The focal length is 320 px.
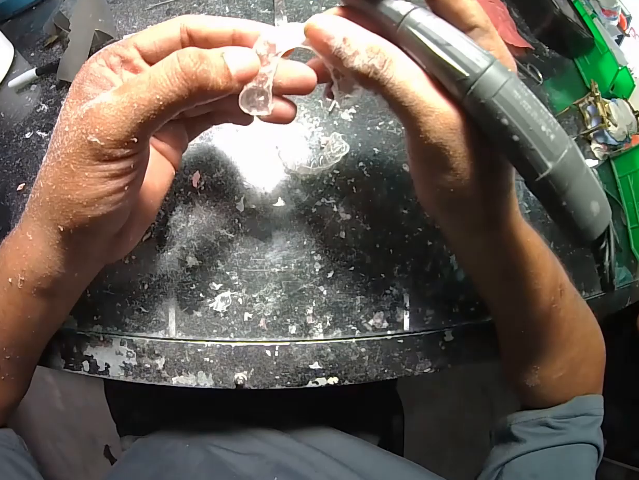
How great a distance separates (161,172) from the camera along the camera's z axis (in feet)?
0.483

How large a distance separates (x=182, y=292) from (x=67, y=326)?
94 millimetres

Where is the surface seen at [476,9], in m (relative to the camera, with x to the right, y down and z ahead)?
(0.070, -0.092, 0.094)

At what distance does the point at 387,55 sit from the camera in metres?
0.102

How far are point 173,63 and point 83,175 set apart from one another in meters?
0.050

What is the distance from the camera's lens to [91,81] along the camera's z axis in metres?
0.094

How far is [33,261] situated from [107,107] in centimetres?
7.8

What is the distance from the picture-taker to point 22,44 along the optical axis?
179 mm

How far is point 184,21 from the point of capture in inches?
4.19

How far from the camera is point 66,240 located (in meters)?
0.099

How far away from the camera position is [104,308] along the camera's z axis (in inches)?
6.82

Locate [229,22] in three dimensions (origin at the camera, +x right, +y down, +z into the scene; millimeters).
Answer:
(-34, -93, 110)

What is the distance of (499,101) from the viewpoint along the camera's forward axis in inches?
3.61

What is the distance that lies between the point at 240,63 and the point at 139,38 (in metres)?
0.053

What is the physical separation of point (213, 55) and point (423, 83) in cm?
7.7

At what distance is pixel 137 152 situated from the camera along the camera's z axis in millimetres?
96

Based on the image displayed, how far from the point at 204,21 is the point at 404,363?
0.238m

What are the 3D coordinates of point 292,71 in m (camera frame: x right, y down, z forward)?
(-0.009, -0.067, 0.116)
